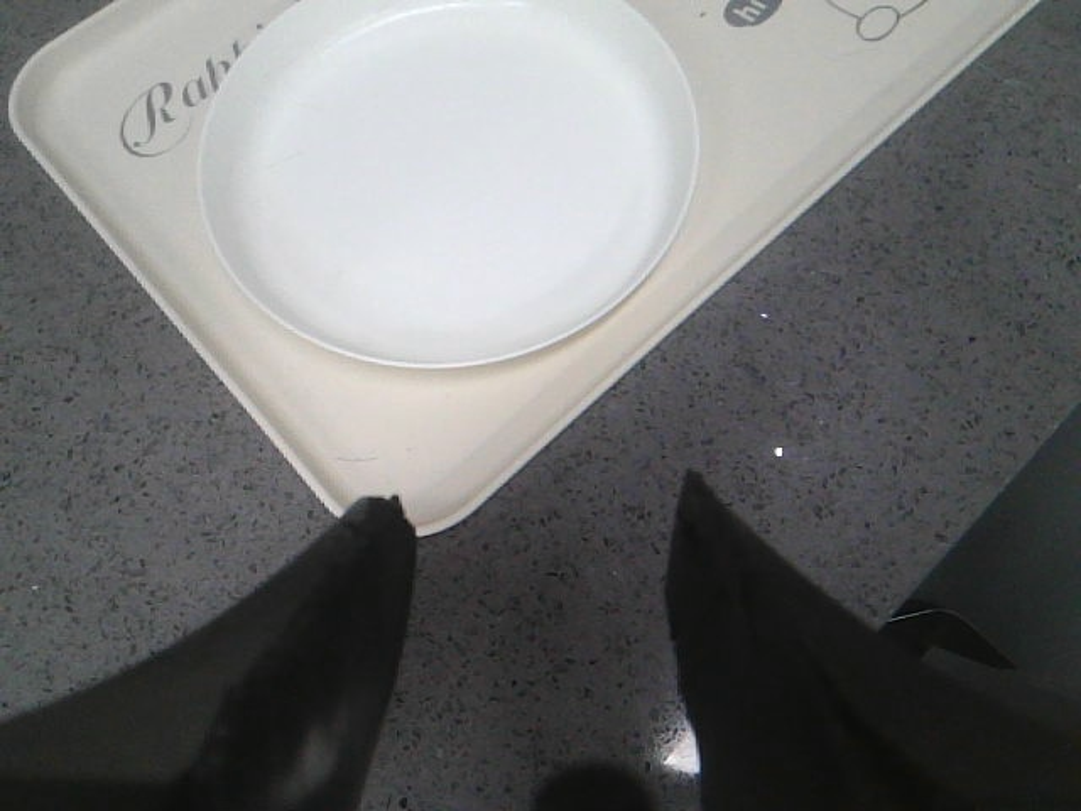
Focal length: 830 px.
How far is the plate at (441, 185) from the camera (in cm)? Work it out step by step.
Real size ~ 18.0 cm
Edge pixels: (200, 183), (693, 183)
Apparent size = 693 - 200 = 493 px
Depth = focal length * real size / apparent size = 830 * 18.0 / 493 = 30.3 cm
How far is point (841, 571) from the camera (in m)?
0.262
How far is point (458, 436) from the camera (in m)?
0.283
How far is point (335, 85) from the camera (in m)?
0.342
